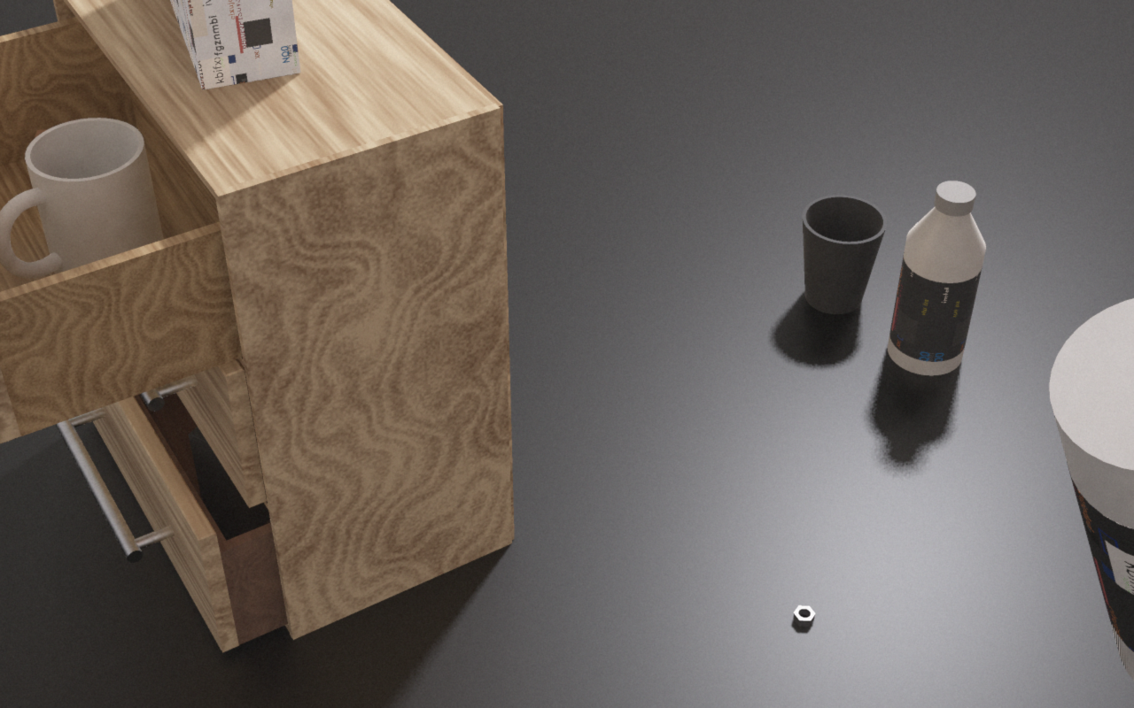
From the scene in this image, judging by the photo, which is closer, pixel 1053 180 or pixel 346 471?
pixel 346 471

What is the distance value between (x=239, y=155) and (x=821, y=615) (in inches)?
20.51

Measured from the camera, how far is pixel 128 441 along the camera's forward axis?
112.4 cm

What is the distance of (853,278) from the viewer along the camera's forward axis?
134.4 centimetres

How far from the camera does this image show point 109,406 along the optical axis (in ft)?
3.77

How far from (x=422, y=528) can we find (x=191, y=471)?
0.22m

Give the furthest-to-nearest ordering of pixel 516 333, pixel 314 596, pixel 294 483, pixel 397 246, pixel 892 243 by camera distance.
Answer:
pixel 892 243 → pixel 516 333 → pixel 314 596 → pixel 294 483 → pixel 397 246

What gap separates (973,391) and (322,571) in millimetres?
559

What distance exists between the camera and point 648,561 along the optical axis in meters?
1.16

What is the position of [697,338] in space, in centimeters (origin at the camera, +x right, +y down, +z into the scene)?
(11.1, -1.3, 135.0)

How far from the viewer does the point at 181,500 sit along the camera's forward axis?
1.03 metres

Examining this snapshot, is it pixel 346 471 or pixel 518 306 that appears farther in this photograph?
pixel 518 306

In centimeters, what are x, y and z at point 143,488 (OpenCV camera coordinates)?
(-30.6, 9.7, 114.4)

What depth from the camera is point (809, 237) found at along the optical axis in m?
1.33

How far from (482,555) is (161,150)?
1.202 ft

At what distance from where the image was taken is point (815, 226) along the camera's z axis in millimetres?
1371

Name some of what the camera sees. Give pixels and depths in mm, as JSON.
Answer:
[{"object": "nut", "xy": [803, 611], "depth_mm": 1117}, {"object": "mug", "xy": [84, 203], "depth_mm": 941}]

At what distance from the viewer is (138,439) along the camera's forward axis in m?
1.08
